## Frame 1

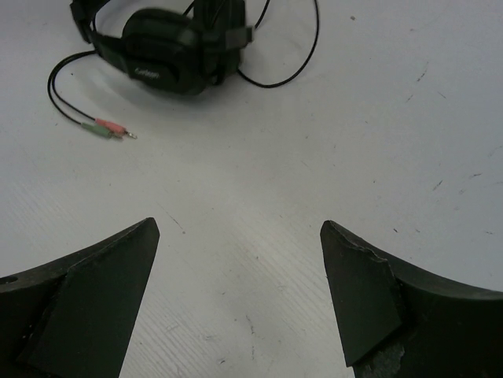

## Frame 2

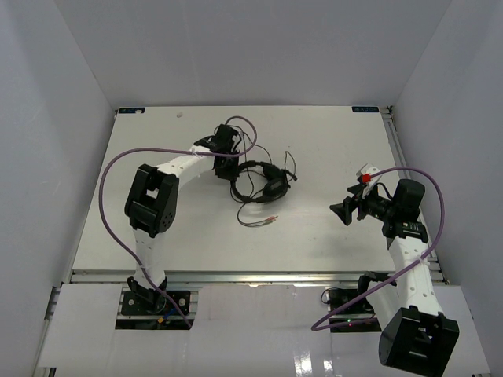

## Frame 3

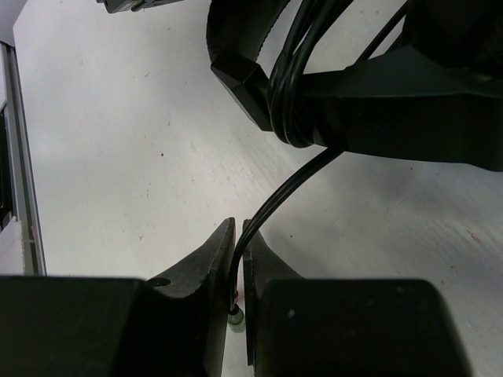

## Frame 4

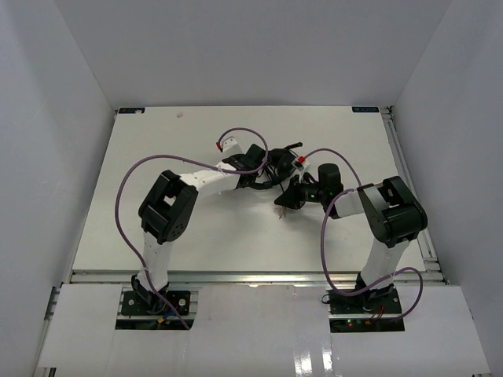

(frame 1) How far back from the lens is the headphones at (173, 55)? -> Roughly 267 mm from the viewpoint.
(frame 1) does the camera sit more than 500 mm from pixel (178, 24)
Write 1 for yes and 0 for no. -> 0
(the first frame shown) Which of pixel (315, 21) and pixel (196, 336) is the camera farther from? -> Looks like pixel (315, 21).
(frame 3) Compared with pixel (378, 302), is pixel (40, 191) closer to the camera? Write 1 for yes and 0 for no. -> 0
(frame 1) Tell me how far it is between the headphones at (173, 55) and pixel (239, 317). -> Around 234 mm, point to point.
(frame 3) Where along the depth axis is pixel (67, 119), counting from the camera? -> Roughly 348 mm.
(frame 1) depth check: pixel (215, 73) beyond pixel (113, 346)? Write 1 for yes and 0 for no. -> 1
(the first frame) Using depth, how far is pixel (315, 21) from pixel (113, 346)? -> Around 399 mm, point to point.
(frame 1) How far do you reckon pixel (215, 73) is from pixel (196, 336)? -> Estimated: 244 mm.
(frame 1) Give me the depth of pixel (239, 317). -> That's 265 mm.
